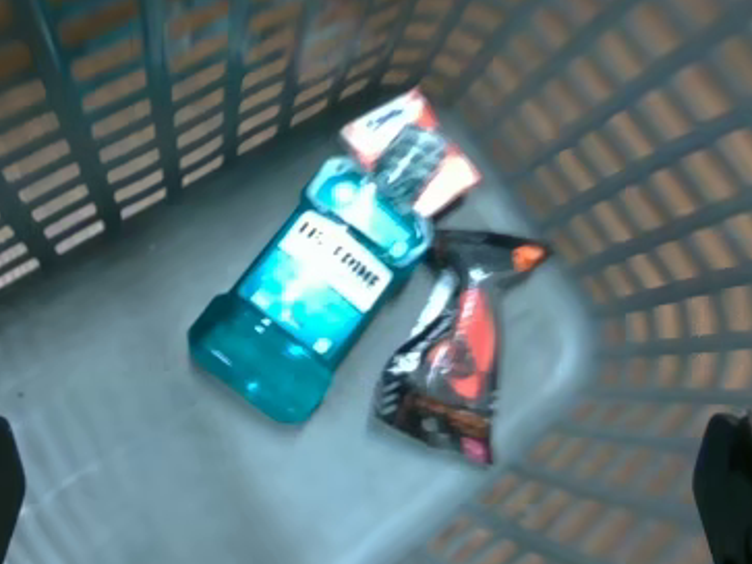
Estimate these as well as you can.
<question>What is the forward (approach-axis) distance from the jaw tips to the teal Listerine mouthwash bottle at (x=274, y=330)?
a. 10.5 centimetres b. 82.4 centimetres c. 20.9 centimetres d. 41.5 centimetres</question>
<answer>c</answer>
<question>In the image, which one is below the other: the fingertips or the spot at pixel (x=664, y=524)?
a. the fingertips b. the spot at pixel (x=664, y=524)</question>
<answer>b</answer>
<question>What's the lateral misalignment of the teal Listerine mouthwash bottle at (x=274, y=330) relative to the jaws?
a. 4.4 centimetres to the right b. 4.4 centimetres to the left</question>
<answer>b</answer>
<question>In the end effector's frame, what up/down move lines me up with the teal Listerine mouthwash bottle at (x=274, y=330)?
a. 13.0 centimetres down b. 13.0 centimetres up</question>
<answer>a</answer>
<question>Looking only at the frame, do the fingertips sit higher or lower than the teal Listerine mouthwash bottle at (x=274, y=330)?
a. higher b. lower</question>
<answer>b</answer>
